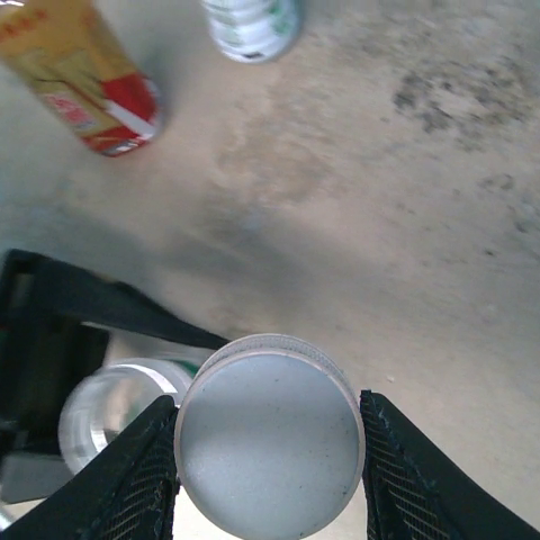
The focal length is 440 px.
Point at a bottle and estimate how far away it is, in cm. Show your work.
Pixel: (252, 30)
Opposite edges: (210, 31), (298, 31)
Apparent size = 298 - 210 = 88 px
Real size ≈ 6.5 cm
Distance = focal length * real size / apparent size = 440 * 6.5 / 88 = 32.5 cm
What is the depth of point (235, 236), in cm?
31.0
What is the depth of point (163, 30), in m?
0.36
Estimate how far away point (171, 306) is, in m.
0.31
